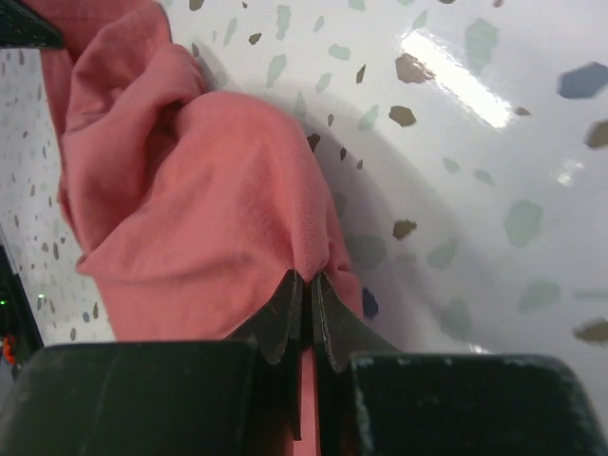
Q1. I'd like the distance from the camera to the spot at pixel (2, 170). Use cm. Answer in a sentence.
A1. The depth is 53.0 centimetres.

Q2. How far does the camera sit from the spot at pixel (210, 46), in cm? Answer in a sentence.
A2. I'd say 24.8 centimetres.

Q3. What's the z-distance of the spot at pixel (515, 192) from the camera, in cm? Tell me briefly.
A3. Around 14.7 centimetres.

Q4. how far between the spot at pixel (2, 170) and the spot at pixel (430, 228)
Use cm. Tell me briefly.
A4. About 62.2 centimetres.

Q5. Could you estimate how far the spot at pixel (9, 322) is from the camera, in cm? Tell me briefly.
A5. Roughly 50.1 centimetres.

Q6. What's the z-distance of the spot at pixel (269, 302) from the camera, in cm? Answer in a sentence.
A6. It's roughly 10.7 centimetres from the lens.

